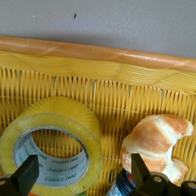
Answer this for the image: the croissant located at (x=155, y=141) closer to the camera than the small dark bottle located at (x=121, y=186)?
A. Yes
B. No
A
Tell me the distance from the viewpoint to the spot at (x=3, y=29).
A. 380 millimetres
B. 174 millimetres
B
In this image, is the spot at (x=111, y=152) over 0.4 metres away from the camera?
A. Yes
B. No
B
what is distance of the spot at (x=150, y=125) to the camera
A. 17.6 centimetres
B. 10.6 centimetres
A
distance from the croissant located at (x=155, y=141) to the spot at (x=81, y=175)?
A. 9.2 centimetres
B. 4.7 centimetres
A
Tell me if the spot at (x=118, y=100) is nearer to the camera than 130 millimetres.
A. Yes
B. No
B
